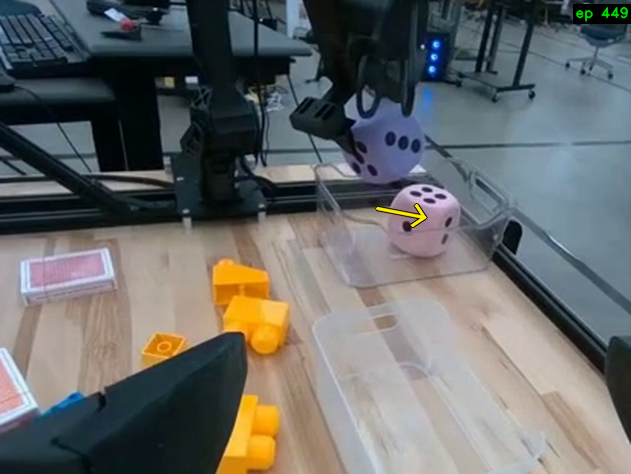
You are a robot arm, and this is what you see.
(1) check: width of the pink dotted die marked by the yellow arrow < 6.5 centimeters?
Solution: no
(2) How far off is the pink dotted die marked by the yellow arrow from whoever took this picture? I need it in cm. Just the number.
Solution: 68.5
